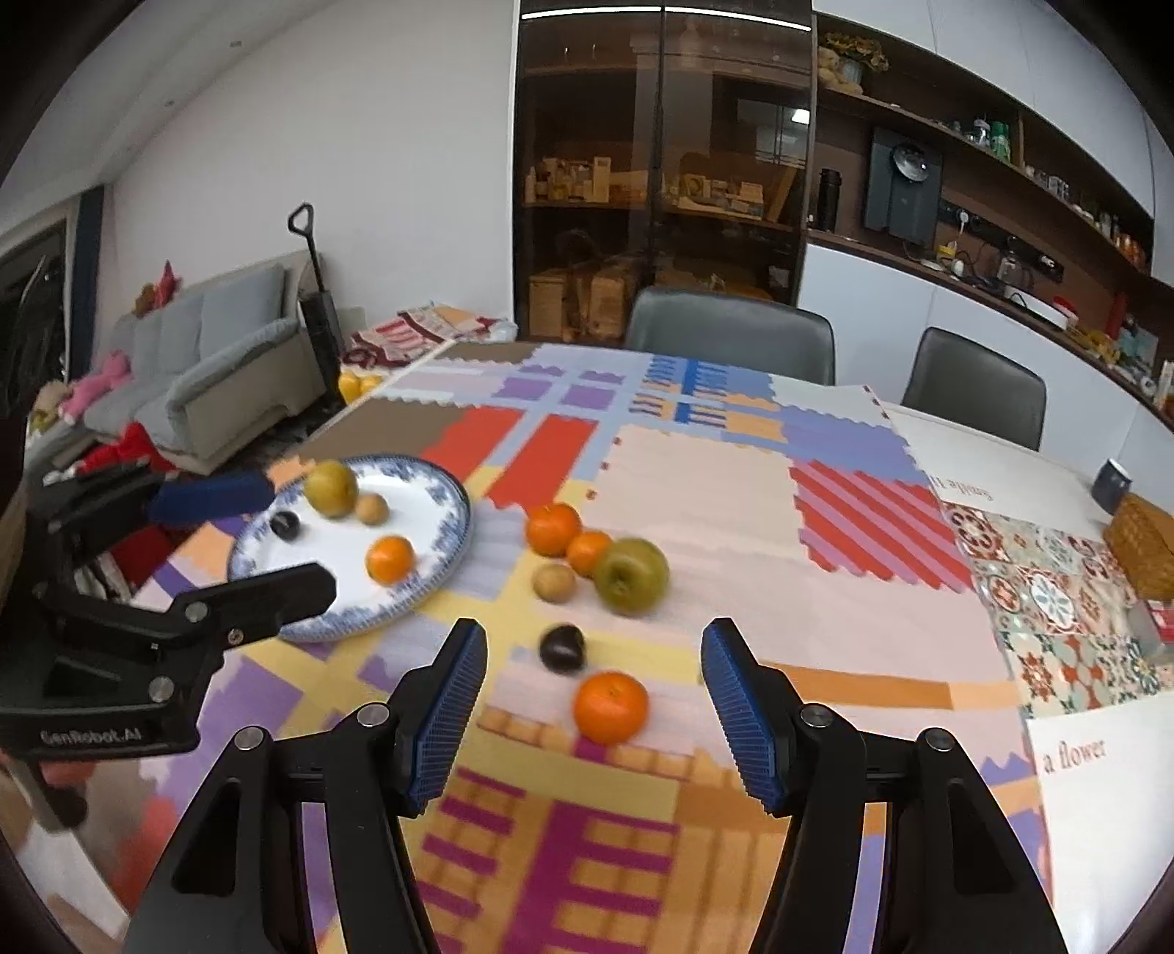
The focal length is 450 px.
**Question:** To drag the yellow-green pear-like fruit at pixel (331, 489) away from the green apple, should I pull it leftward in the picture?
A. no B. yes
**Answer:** B. yes

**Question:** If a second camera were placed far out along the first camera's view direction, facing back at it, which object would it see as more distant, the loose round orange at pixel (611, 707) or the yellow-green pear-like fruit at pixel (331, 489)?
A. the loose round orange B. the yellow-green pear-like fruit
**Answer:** A. the loose round orange

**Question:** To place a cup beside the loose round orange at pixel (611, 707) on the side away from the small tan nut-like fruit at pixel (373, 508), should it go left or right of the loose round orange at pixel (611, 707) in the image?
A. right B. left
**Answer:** A. right

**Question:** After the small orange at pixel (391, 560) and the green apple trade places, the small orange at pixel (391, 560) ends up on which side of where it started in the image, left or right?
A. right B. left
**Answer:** A. right

